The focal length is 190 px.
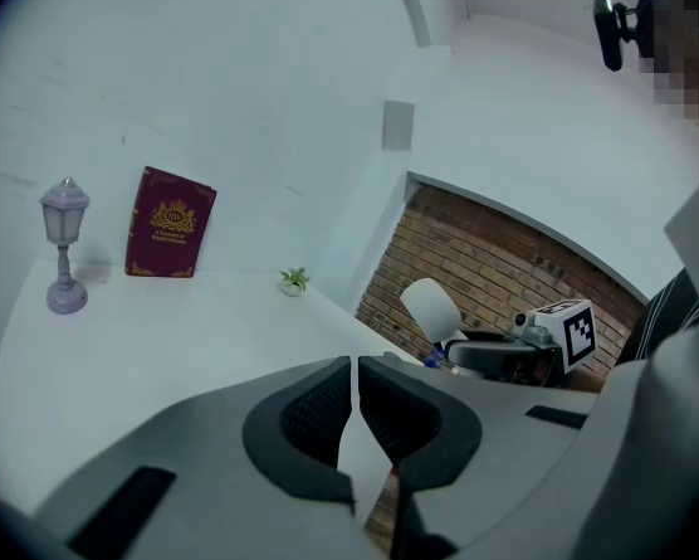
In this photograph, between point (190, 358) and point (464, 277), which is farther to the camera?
point (464, 277)

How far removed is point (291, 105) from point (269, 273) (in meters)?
0.542

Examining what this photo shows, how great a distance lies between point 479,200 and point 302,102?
0.807 meters

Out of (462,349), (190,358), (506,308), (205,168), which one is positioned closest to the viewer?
(462,349)

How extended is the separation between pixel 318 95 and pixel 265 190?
1.114 ft

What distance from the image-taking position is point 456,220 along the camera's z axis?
84.1 centimetres

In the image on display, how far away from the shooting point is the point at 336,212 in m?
0.781

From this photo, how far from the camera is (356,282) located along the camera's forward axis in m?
0.940

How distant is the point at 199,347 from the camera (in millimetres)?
255

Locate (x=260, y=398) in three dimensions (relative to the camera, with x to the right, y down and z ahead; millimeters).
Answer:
(-32, 43, 60)

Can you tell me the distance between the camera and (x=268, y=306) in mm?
475

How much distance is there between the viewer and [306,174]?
56.2 centimetres

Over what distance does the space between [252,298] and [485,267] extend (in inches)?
37.89

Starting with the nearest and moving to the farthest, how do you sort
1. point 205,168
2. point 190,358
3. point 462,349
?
point 462,349 < point 190,358 < point 205,168

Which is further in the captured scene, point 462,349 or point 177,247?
point 177,247

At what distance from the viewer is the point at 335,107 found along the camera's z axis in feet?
1.601

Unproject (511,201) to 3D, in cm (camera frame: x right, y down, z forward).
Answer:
(67.5, -31.4, 60.8)

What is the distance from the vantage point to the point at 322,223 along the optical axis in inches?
29.37

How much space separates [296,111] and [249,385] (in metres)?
0.625

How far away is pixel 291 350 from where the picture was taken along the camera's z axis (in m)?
0.370

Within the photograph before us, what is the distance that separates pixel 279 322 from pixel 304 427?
404 mm

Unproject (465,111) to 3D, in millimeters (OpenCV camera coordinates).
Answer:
(570, -810, 632)

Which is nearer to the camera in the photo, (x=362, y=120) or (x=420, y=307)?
(x=420, y=307)
